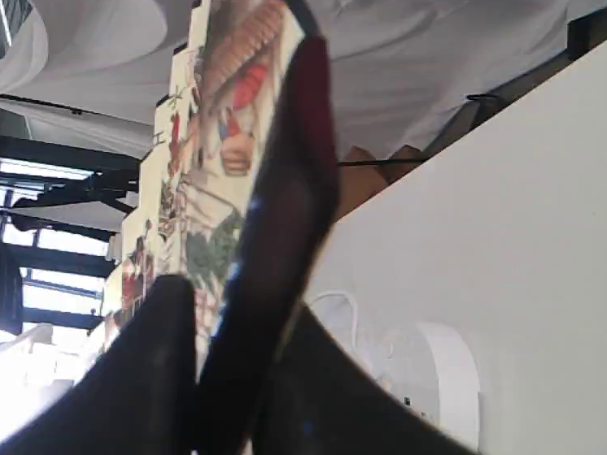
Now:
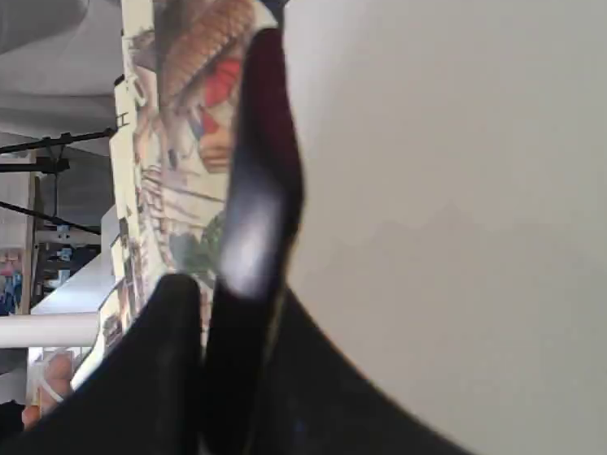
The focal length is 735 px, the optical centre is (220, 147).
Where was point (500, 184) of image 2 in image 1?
out of view
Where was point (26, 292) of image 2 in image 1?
hidden
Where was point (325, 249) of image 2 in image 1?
out of view
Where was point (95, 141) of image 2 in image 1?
hidden
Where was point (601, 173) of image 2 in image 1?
out of view
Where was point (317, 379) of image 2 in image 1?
on the gripper
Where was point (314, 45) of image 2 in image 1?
out of view
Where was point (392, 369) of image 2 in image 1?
out of view
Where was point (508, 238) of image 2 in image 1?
out of view
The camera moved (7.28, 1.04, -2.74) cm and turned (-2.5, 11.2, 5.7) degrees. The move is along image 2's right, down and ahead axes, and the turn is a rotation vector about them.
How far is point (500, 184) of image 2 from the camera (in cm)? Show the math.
In image 1: out of view, so can't triangulate
Estimated depth ≈ 30.9 cm
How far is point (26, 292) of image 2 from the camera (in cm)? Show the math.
In image 1: hidden, so can't triangulate
Estimated depth ≈ 276.0 cm
